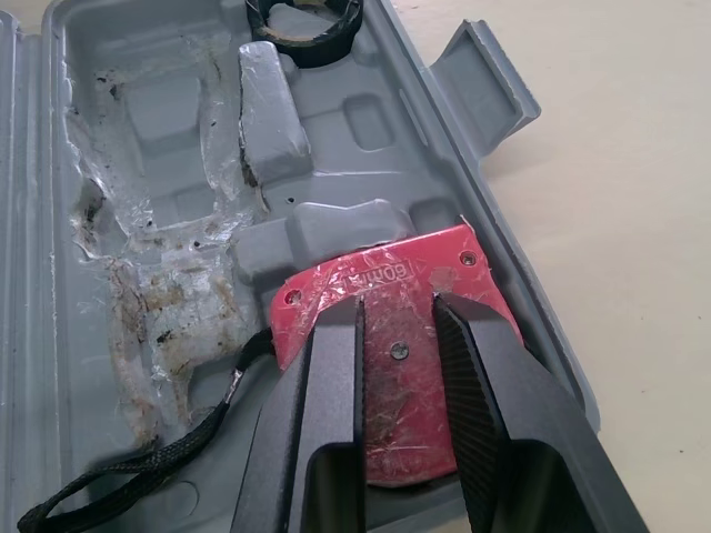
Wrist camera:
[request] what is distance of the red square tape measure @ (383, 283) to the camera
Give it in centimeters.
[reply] 11.3
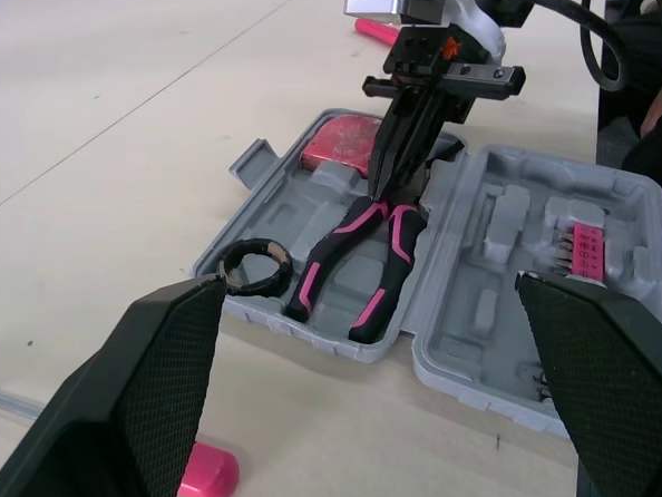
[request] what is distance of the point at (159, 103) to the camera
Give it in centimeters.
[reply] 42.1
